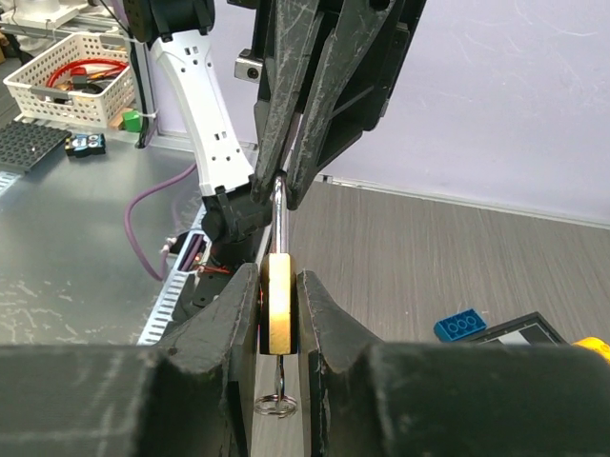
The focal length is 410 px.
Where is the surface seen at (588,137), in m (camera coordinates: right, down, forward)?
(0.505, -0.162, 0.752)

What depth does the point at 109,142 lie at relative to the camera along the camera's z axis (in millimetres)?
816

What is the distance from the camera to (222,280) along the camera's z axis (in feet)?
1.944

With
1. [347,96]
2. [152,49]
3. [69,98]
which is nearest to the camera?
[347,96]

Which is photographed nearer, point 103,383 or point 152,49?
point 103,383

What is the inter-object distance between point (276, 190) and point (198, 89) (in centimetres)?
39.3

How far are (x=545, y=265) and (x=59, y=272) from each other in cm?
76.3

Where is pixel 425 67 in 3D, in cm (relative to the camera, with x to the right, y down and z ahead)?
(20.3, -27.3, 70.5)

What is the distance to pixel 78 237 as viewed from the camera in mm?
628

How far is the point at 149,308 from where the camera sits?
0.552m

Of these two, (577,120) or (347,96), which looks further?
(577,120)

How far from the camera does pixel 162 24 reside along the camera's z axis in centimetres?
45.6

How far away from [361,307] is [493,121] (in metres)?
0.432

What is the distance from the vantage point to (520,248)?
2.355 feet

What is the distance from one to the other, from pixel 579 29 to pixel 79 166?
2.836 ft

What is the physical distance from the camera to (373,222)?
730 mm

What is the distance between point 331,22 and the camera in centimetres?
15.7
